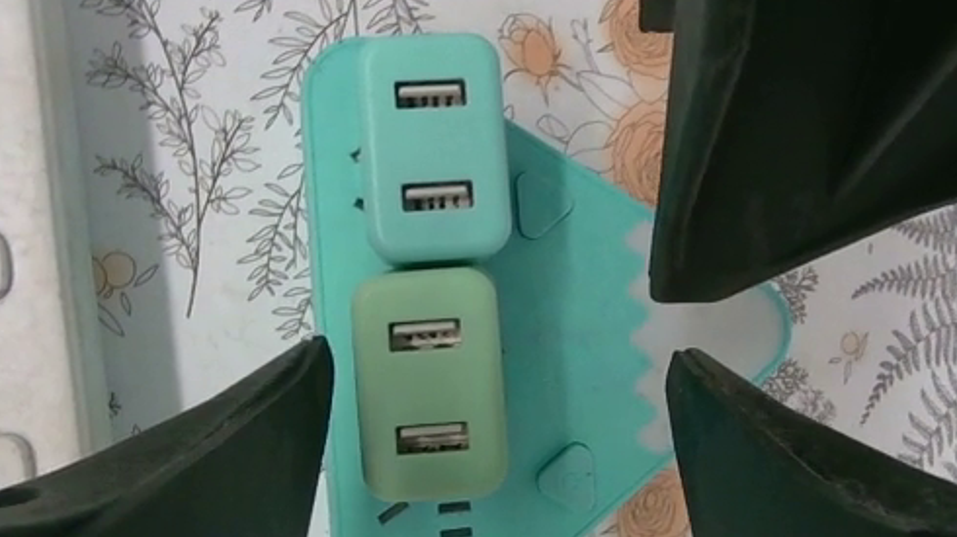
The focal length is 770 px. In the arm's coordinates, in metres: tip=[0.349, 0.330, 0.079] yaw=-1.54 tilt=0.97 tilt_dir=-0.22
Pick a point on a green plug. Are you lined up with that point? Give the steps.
Green plug: at (430, 385)
Spot straight below the gripper: (498, 363)
Gap right in the picture ≈ -0.016 m
Gap up in the picture ≈ -0.003 m
Picture right, in the arm's axes = (cos(yaw), sin(yaw)) = (cos(-1.54), sin(-1.54)) = (0.031, -1.000)
Picture up, in the arm's axes = (-sin(yaw), cos(yaw)) = (1.000, 0.031)
Move = gap right × picture right + gap up × picture up = -0.016 × (0.031, -1.000) + (-0.003) × (1.000, 0.031) = (-0.003, 0.016) m
New position = tip + move = (0.349, 0.330) + (-0.003, 0.016) = (0.346, 0.346) m
Distance to move = √((-0.003)² + 0.016²) = 0.016 m
Lined up (within 0.02 m)? 0.016 < 0.02, so yes
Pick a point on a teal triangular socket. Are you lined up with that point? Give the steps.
Teal triangular socket: at (573, 288)
Spot straight below the gripper: (498, 363)
Gap right in the picture ≈ 0.027 m
Gap up in the picture ≈ 0.015 m
Picture right, in the arm's axes = (cos(yaw), sin(yaw)) = (cos(-1.54), sin(-1.54)) = (0.031, -1.000)
Picture up, in the arm's axes = (-sin(yaw), cos(yaw)) = (1.000, 0.031)
Move = gap right × picture right + gap up × picture up = 0.027 × (0.031, -1.000) + 0.015 × (1.000, 0.031) = (0.016, -0.027) m
New position = tip + move = (0.349, 0.330) + (0.016, -0.027) = (0.365, 0.303) m
Distance to move = √(0.016² + (-0.027)²) = 0.031 m
Lined up (within 0.02 m)? 0.031 ≥ 0.02, so no
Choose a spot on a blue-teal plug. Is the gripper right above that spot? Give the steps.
Blue-teal plug: at (432, 147)
Spot straight below the gripper: (498, 363)
Gap right in the picture ≈ -0.017 m
Gap up in the picture ≈ 0.039 m
Picture right, in the arm's axes = (cos(yaw), sin(yaw)) = (cos(-1.54), sin(-1.54)) = (0.031, -1.000)
Picture up, in the arm's axes = (-sin(yaw), cos(yaw)) = (1.000, 0.031)
Move = gap right × picture right + gap up × picture up = -0.017 × (0.031, -1.000) + 0.039 × (1.000, 0.031) = (0.038, 0.018) m
New position = tip + move = (0.349, 0.330) + (0.038, 0.018) = (0.387, 0.348) m
Distance to move = √(0.038² + 0.018²) = 0.042 m
Lined up (within 0.02 m)? 0.042 ≥ 0.02, so no
